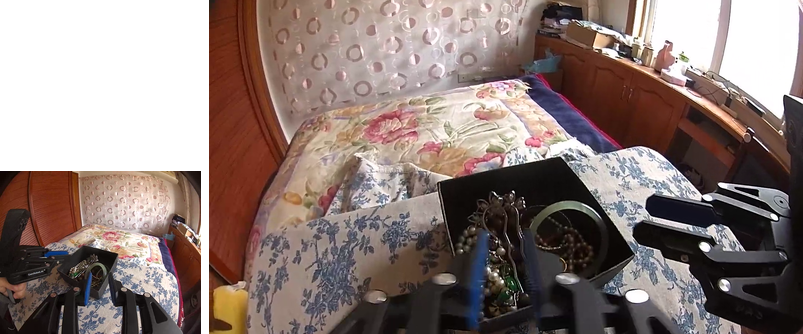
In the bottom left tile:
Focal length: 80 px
<question>please estimate depth for point (122, 249)
No need to be exact.</question>
<answer>82 cm</answer>
<question>Could you estimate how far the curtain near (125, 202) is from the camera? No need to be exact.</question>
<answer>145 cm</answer>
<question>Can you tell how far point (108, 204) is from the camera? No need to be exact.</question>
<answer>164 cm</answer>
<question>What's the range from the camera to point (44, 256)? No need to be exact.</question>
<answer>14 cm</answer>
<question>How far away from the viewer does point (67, 252) sit? No need to be exact.</question>
<answer>18 cm</answer>
<question>Is point (127, 262) farther from the camera than point (129, 220), or is it the other way around?</question>
<answer>Point (129, 220)</answer>
<question>I'd like to know the distance between point (164, 256) and the curtain near (125, 202). No need to be exact.</question>
<answer>149 cm</answer>
